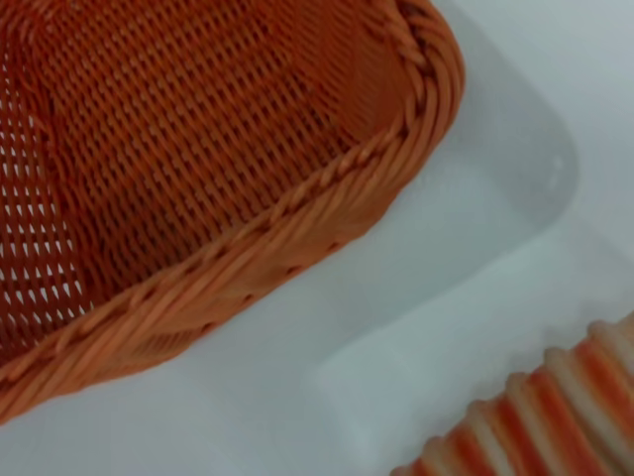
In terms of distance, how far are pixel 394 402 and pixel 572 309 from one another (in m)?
0.09

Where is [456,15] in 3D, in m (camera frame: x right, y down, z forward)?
(0.075, -0.127, 0.344)

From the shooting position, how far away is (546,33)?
0.32 m

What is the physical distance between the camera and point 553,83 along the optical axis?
1.027 ft

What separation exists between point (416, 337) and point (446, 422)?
1.60 inches

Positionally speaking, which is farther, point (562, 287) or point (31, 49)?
point (31, 49)

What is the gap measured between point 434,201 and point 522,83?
3.10 inches

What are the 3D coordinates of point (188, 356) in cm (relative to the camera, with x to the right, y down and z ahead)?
(-7.2, 6.2, 32.0)

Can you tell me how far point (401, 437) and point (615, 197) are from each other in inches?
5.91

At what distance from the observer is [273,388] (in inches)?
11.82

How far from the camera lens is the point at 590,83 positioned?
12.09 inches

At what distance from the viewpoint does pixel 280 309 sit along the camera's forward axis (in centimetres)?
31.4

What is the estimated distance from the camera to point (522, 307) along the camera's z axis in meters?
0.28

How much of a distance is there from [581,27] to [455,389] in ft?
0.66

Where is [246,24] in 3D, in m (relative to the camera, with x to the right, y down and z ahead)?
(-0.050, -0.138, 0.388)

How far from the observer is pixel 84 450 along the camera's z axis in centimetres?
31.7

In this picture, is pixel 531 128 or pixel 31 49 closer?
pixel 531 128

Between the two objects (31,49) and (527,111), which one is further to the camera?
(31,49)

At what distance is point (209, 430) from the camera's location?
30.1 cm

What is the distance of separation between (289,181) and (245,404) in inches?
4.88

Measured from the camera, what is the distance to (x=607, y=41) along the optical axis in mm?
312
